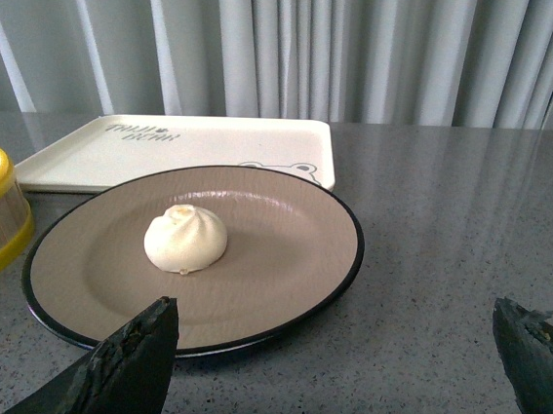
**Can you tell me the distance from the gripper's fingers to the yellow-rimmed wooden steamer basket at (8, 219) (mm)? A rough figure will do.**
333 mm.

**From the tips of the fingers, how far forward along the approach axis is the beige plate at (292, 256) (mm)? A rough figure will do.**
164 mm.

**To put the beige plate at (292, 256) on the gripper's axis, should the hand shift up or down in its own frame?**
Down.

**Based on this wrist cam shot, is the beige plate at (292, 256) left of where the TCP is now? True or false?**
True.

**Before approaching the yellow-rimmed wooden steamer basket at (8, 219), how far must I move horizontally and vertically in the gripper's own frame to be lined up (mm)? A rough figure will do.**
Left: 249 mm; down: 89 mm.

